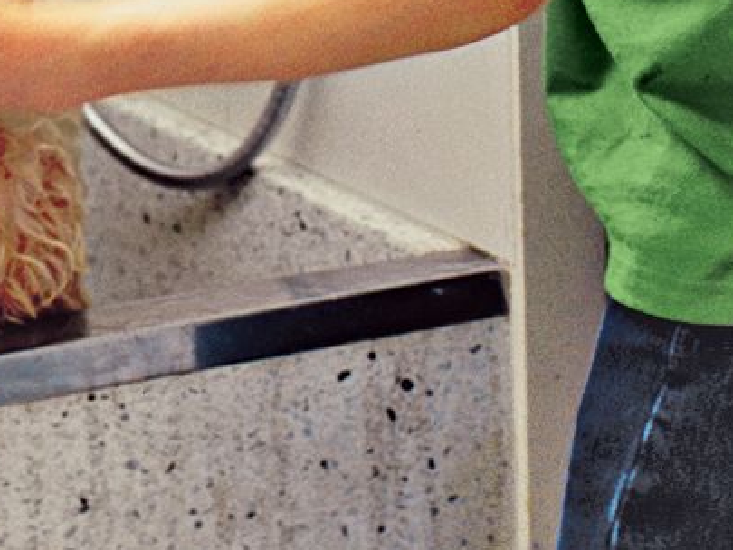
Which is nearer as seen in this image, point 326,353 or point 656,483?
point 656,483

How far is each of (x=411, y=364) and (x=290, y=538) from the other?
146 millimetres

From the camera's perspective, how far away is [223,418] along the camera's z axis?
1.64 meters

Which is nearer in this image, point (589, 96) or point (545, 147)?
point (589, 96)

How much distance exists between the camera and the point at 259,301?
1.67 m

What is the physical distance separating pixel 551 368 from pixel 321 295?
18cm

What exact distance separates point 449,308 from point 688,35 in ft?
2.11

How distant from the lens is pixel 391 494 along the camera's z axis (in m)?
1.73

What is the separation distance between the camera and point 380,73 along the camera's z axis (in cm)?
183

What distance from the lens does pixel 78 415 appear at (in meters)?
1.59

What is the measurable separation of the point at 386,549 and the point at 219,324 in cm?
22

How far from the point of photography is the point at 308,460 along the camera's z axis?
5.55ft

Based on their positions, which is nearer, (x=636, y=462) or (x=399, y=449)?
(x=636, y=462)

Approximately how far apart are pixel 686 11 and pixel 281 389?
24.7 inches

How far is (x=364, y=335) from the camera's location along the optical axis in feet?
5.54

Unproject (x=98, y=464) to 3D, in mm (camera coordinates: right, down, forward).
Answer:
(-174, 123, 1603)

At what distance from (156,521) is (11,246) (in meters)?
0.21

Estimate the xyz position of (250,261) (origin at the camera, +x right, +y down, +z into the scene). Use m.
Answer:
(-0.09, -0.01, 1.91)

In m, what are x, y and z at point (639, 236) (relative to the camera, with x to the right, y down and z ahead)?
(0.13, -0.02, 1.17)

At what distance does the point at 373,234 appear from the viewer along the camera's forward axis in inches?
72.2

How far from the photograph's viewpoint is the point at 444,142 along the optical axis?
179 cm
